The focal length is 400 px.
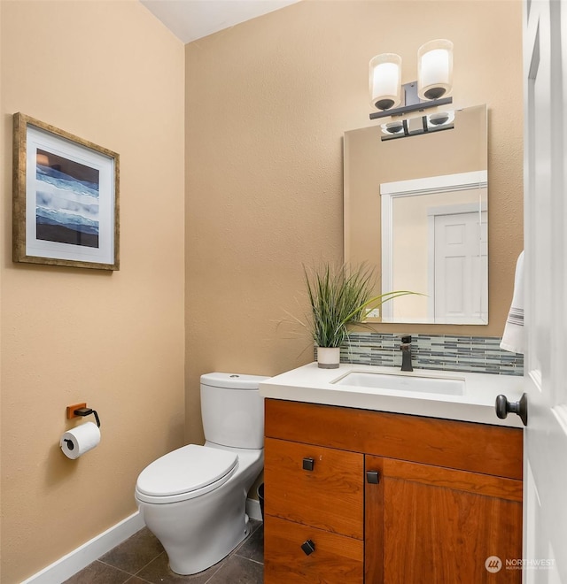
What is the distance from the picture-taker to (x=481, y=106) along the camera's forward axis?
166 cm

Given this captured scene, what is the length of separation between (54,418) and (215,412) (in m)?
0.73

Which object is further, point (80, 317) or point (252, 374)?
point (252, 374)

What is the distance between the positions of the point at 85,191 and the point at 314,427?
1.41m

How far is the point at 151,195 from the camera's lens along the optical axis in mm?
2160

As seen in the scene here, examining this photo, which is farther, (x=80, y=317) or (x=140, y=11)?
(x=140, y=11)

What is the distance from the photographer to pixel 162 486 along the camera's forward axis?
1510mm

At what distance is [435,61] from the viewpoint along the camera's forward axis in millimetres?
1647

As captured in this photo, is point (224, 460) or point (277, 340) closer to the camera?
point (224, 460)

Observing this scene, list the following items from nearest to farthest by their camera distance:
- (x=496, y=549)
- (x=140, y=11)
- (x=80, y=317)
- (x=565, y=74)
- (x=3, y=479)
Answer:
(x=565, y=74) < (x=496, y=549) < (x=3, y=479) < (x=80, y=317) < (x=140, y=11)

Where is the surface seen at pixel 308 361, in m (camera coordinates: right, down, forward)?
(0.13, 0.36, 2.03)

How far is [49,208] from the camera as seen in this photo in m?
1.61

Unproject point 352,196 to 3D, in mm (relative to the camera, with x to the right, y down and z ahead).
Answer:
(334, -463, 1921)

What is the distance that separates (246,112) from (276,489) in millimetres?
1896

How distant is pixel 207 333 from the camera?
7.55ft

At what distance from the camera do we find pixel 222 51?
228 cm

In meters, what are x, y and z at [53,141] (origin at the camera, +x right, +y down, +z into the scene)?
(-0.95, -0.63, 1.63)

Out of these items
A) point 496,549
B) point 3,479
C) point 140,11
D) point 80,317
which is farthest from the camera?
point 140,11

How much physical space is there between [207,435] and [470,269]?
1.52 meters

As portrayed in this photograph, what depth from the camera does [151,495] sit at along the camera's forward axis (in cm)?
147

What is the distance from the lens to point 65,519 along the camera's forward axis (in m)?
1.67

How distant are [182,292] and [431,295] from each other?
1.40 meters

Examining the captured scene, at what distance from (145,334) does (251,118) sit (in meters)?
1.32
